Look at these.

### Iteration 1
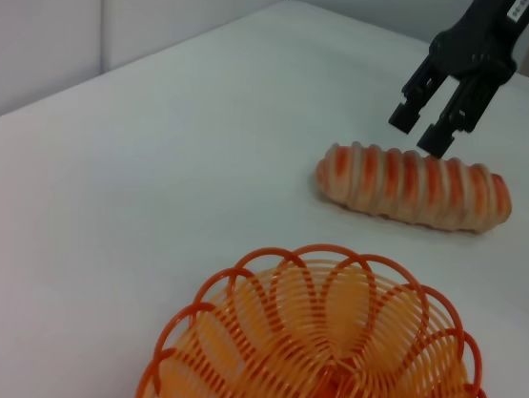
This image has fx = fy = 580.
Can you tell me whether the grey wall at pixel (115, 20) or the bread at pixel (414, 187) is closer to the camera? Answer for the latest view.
The bread
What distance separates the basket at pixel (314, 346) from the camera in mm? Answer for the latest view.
Around 286 millimeters

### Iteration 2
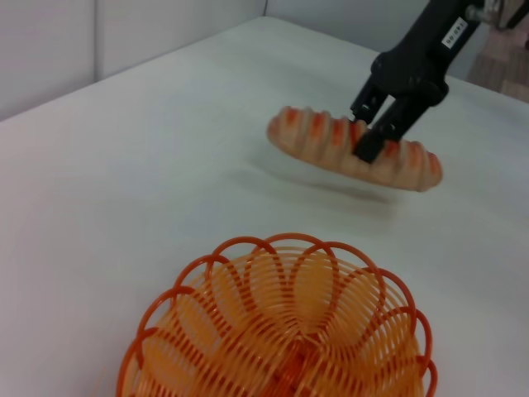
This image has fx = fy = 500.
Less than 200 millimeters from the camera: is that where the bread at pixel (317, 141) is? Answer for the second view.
Nope
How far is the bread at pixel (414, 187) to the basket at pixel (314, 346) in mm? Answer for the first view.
Around 151 millimeters
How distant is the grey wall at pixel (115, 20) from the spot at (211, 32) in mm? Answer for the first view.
Around 163 millimeters
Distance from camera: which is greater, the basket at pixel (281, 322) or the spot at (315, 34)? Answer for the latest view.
The spot at (315, 34)
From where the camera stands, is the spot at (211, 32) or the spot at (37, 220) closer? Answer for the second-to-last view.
The spot at (37, 220)
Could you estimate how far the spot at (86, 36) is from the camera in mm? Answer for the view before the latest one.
Around 477 millimeters
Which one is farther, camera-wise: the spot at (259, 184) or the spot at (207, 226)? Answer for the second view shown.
The spot at (259, 184)
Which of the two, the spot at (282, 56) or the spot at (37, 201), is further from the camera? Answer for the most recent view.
The spot at (282, 56)
